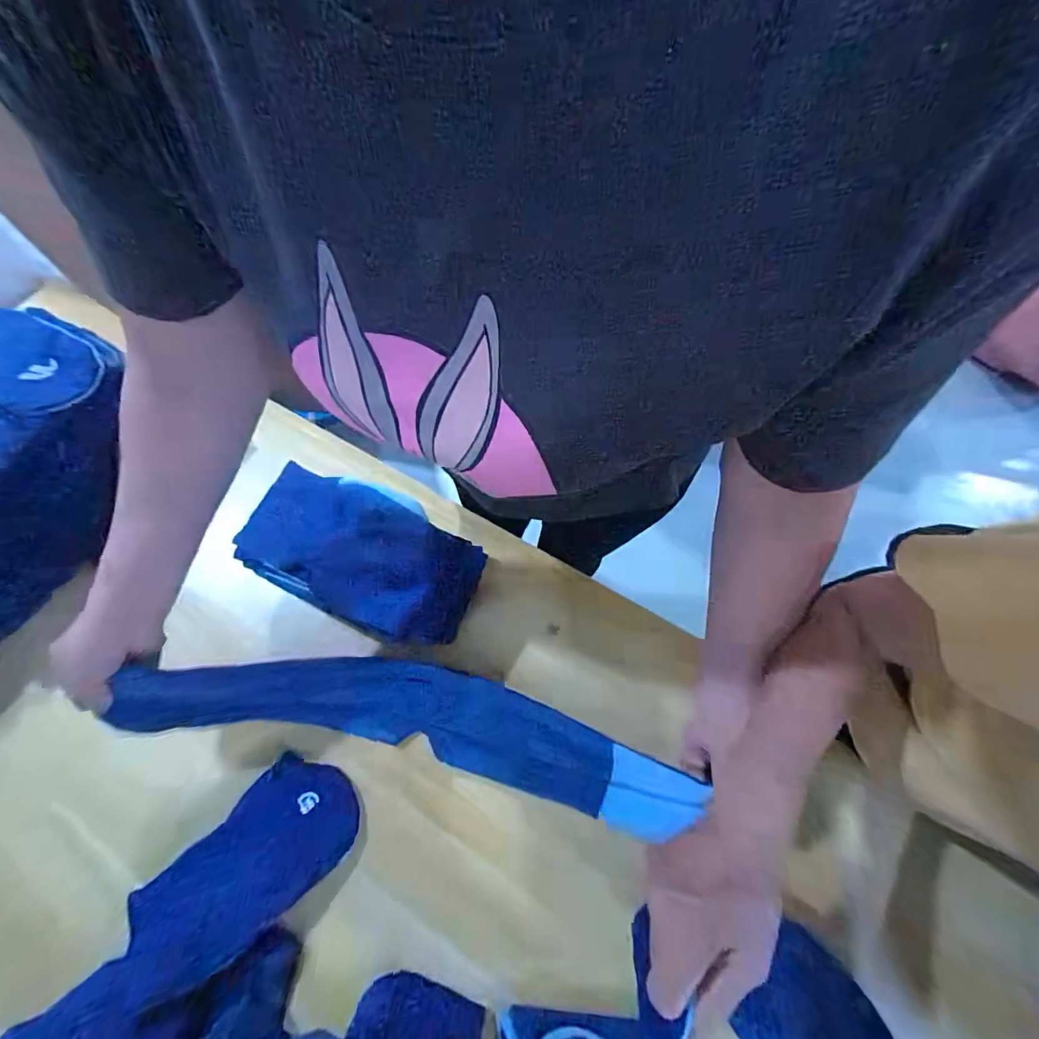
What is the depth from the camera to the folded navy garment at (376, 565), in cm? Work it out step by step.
Edges: (258, 503), (468, 608)
Physical span parallel to the image plane ≈ 30.4 cm
Apparent span = √((468 − 258)² + (608 − 503)²) = 235 px
Focal length ≈ 450 px
Depth = focal length × physical span / apparent span = 450 × 30.4 / 235 = 58.2 cm
